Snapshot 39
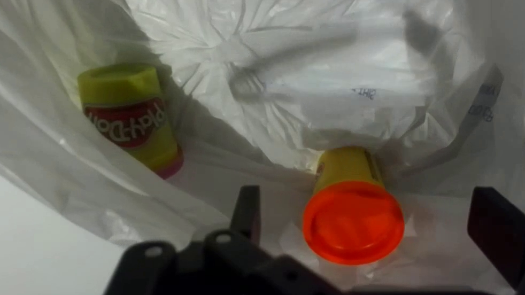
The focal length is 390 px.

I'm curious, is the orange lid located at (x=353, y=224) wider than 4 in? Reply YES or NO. NO.
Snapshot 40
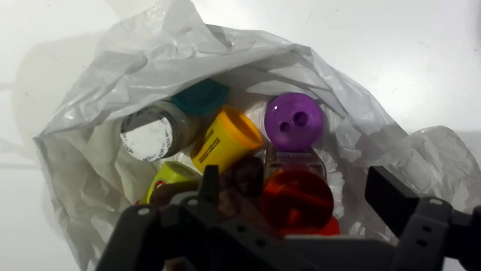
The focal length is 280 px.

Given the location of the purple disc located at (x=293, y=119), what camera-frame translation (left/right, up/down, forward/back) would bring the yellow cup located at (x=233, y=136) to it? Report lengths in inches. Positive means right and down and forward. (1.8, -0.5, -0.7)
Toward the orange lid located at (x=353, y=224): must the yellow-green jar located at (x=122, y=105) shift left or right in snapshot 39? right
